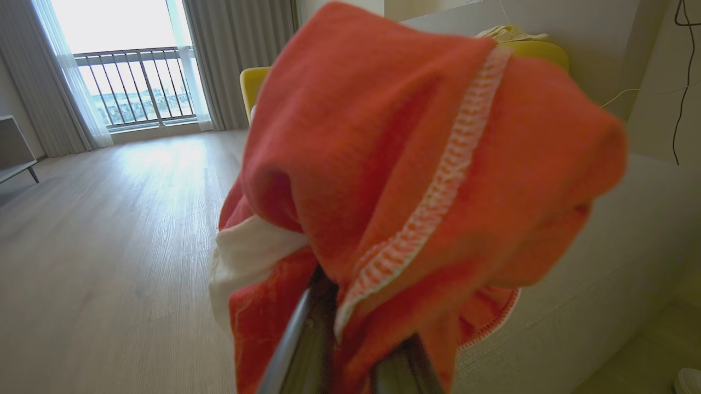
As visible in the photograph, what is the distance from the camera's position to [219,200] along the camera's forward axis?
1.43 meters

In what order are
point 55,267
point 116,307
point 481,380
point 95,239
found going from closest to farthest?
point 481,380 < point 116,307 < point 55,267 < point 95,239

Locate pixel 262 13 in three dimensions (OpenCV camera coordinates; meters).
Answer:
(-0.995, -2.084, 3.043)

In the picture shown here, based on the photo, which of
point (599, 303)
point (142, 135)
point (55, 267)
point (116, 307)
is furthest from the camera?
point (142, 135)

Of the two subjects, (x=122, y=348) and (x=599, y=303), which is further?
(x=122, y=348)

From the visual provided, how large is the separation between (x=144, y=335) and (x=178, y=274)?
0.24 metres

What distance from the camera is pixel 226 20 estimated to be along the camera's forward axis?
2.90 metres

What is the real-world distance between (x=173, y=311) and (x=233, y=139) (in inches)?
87.40

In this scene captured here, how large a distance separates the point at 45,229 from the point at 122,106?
2.17 meters

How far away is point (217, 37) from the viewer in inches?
114.70

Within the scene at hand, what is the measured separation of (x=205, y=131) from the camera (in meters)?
3.17

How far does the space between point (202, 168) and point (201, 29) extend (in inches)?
74.05

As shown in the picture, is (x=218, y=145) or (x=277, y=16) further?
(x=277, y=16)

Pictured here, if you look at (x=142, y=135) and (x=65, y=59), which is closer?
(x=65, y=59)

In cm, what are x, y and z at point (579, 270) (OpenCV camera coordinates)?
(28.5, 9.2, 33.0)

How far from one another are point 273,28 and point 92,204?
267.4 centimetres

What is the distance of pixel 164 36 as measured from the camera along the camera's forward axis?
2795 mm

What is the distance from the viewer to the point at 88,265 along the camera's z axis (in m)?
0.98

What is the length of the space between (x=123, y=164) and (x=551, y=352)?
9.090ft

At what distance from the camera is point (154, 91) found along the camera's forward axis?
114.99 inches

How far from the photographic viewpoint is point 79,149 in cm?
262.1

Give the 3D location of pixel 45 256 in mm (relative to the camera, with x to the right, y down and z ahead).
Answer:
(-1230, 244, 1040)

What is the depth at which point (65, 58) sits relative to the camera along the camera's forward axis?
236.3 cm
